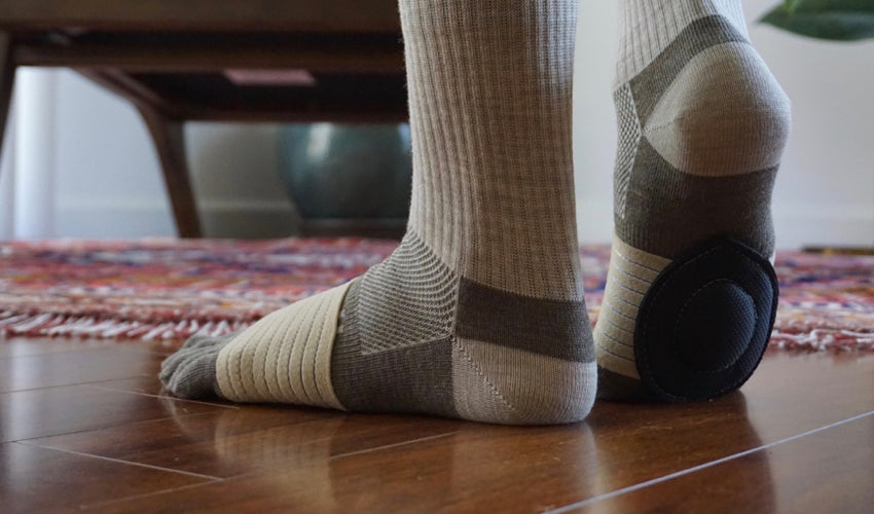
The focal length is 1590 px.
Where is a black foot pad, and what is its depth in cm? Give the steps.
Location: (706, 322)
Edges: (659, 398), (750, 250)
Apparent span = sqrt((750 - 659)^2 + (398 - 250)^2) = 174 px
True span ≈ 8.7 cm
Depth = focal length * true span / apparent span = 1590 * 8.7 / 174 = 79.5 cm
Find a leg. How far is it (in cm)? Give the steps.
Location: (174, 170)
Edges: (157, 112), (193, 236)
Apparent span = sqrt((193 - 157)^2 + (236 - 112)^2) = 129 px
True span ≈ 19.6 cm
Depth = focal length * true span / apparent span = 1590 * 19.6 / 129 = 241.6 cm
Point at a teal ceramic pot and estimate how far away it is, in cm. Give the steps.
Location: (348, 170)
Edges: (280, 161), (411, 178)
Apparent span = sqrt((411 - 280)^2 + (178 - 161)^2) = 132 px
True span ≈ 21.6 cm
Depth = focal length * true span / apparent span = 1590 * 21.6 / 132 = 260.2 cm
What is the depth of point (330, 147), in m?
2.603
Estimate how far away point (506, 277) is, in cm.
77.6
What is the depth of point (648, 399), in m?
0.830
